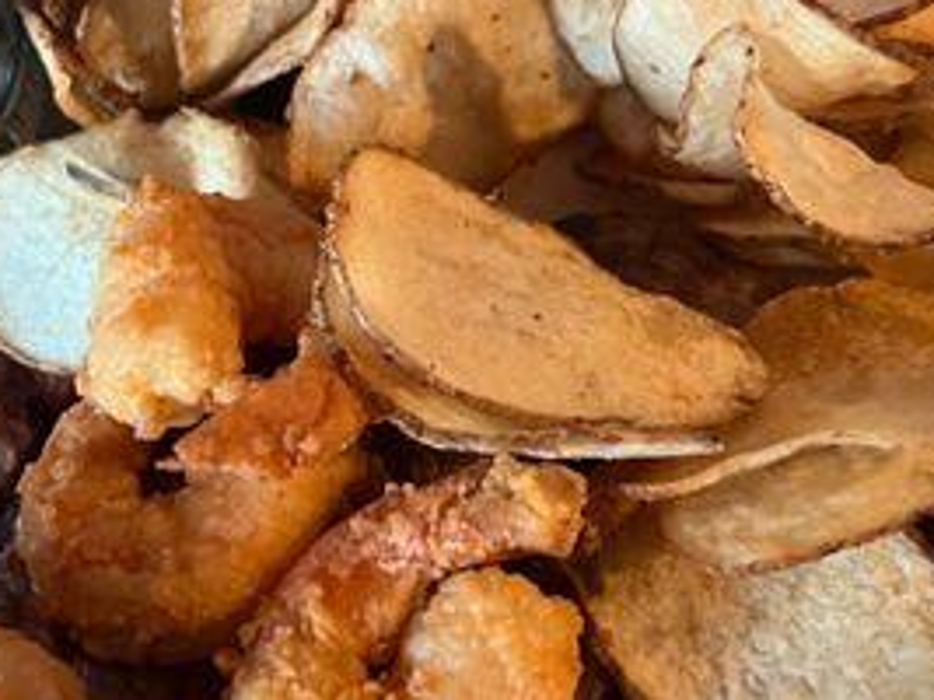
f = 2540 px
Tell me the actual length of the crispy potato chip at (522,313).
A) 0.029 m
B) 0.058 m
B)
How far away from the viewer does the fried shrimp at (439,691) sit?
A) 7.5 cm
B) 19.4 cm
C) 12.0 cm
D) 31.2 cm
D)
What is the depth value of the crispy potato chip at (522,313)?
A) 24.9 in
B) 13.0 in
B)
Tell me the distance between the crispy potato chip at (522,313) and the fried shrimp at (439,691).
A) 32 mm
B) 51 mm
B)
